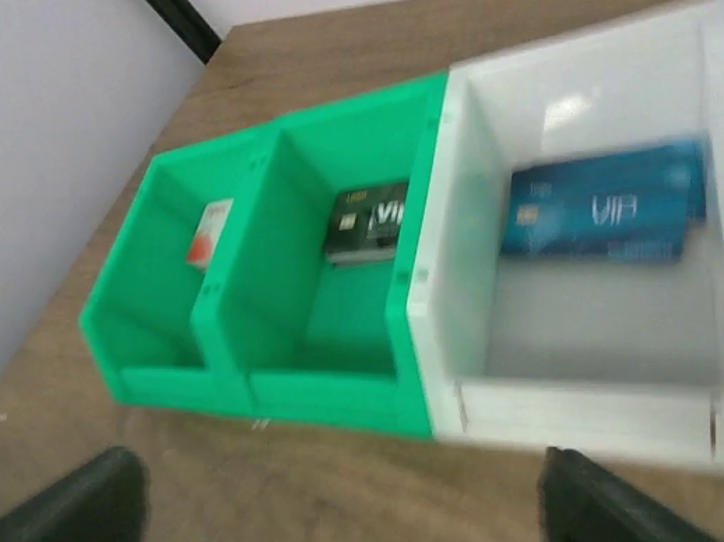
Robot, is the white bin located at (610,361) under 80 mm from your finger tips?
no

